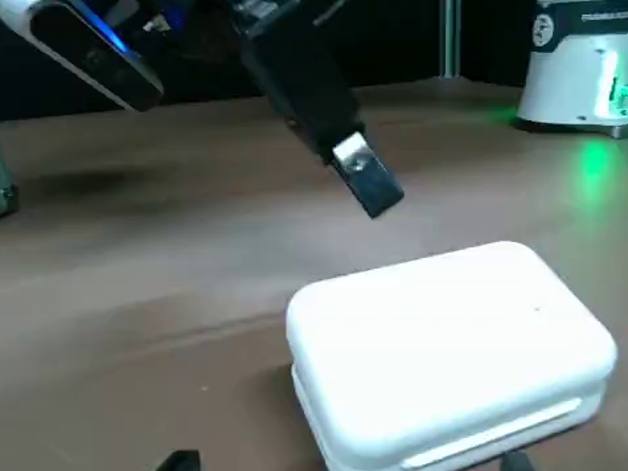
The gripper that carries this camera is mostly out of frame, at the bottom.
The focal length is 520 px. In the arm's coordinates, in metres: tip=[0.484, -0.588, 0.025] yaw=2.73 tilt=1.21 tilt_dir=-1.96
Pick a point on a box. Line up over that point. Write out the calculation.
Box: pixel (440, 363)
Going straight down, the gripper lands at: (353, 458)
Error right in the picture ≈ 0.029 m
Error up in the picture ≈ 0.024 m
Picture right, in the arm's axes = (cos(yaw), sin(yaw)) = (cos(2.73), sin(2.73)) = (-0.916, 0.400)
Picture up, in the arm's axes = (-sin(yaw), cos(yaw)) = (-0.400, -0.916)
Move = error right × picture right + error up × picture up = 0.029 × (-0.916, 0.400) + 0.024 × (-0.400, -0.916) = (-0.036, -0.010) m
New position = tip + move = (0.484, -0.588) + (-0.036, -0.010) = (0.448, -0.598) m
Distance to move = √((-0.036)² + (-0.010)²) = 0.037 m
Already lined up (within 0.02 m)? 0.037 ≥ 0.02, so no
